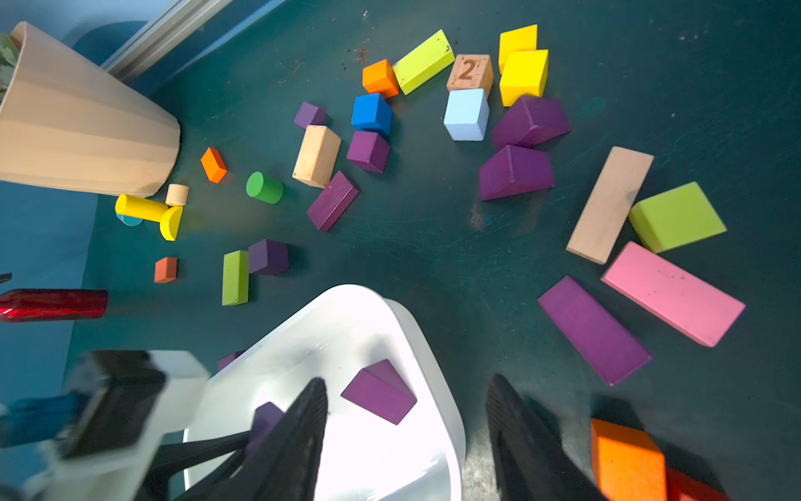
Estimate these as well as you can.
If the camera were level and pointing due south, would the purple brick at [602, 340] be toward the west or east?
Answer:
west
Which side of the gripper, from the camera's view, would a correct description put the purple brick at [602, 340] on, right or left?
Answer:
right
